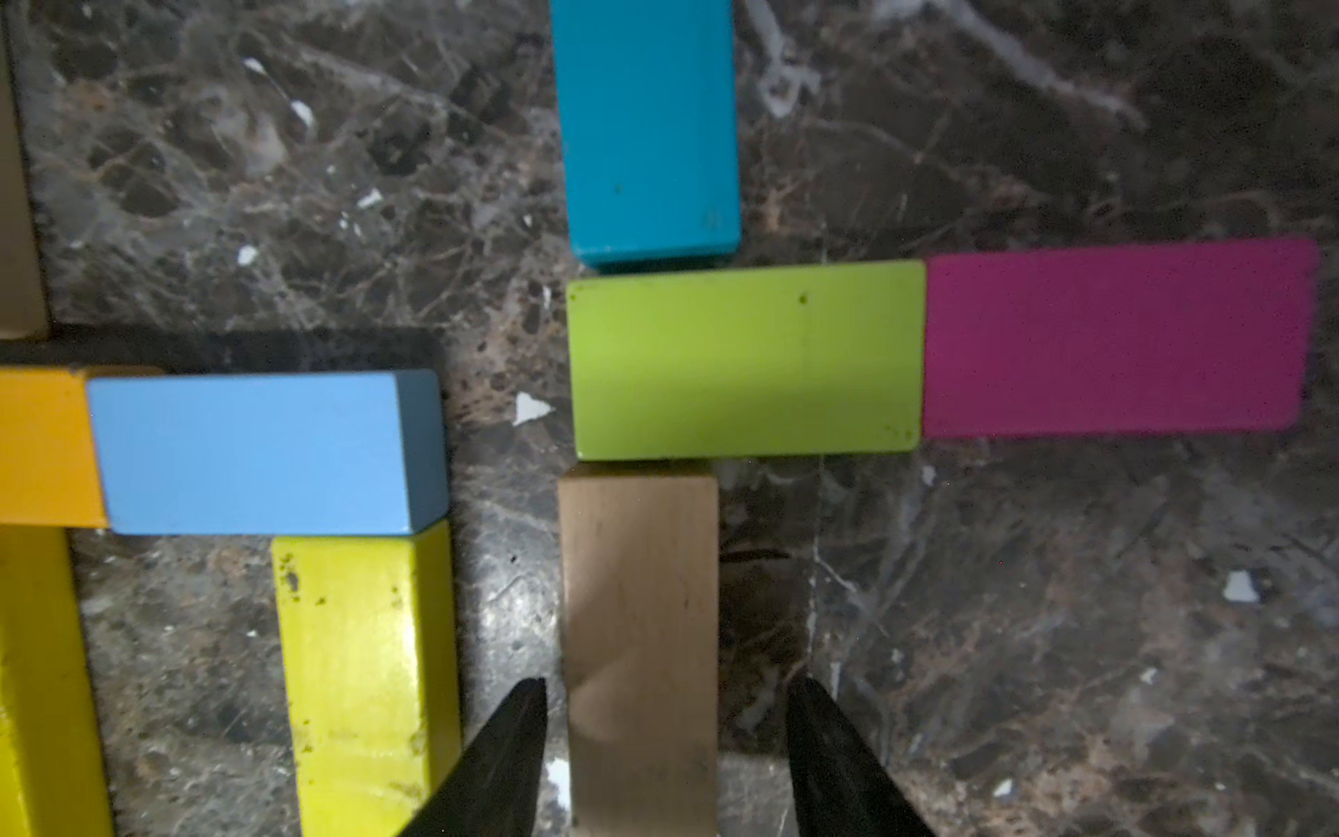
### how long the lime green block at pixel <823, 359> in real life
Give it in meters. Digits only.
0.060

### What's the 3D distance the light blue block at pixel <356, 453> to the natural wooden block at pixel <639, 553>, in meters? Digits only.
0.055

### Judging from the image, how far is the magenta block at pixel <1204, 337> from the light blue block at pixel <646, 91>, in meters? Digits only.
0.099

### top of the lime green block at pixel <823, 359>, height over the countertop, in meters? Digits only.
0.015

